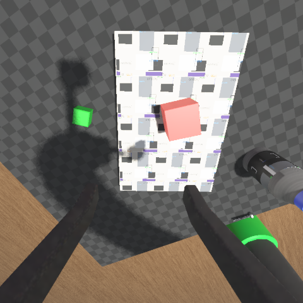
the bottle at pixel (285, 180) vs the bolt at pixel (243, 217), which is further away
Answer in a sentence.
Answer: The bolt is further away.
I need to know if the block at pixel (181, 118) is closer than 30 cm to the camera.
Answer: Yes
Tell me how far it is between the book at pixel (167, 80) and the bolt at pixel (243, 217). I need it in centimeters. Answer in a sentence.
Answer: I'd say 31.0 cm.
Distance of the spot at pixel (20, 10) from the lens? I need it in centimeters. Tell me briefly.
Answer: 20.5 cm from the camera.
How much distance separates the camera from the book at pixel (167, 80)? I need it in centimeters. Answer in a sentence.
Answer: The depth is 23.9 cm.
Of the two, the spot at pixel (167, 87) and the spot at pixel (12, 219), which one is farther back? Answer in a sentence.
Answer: The spot at pixel (12, 219) is the farther one.
